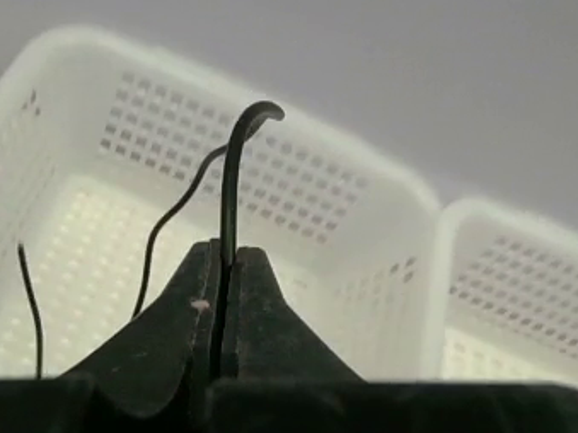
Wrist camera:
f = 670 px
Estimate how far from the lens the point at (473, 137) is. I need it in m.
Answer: 0.386 metres
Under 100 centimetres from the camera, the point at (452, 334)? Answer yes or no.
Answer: yes
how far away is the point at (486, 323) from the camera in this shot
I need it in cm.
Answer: 48.0 centimetres
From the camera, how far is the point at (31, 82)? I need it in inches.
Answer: 13.6 inches
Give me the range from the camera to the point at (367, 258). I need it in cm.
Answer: 43.2 centimetres
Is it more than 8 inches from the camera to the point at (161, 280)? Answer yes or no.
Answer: yes
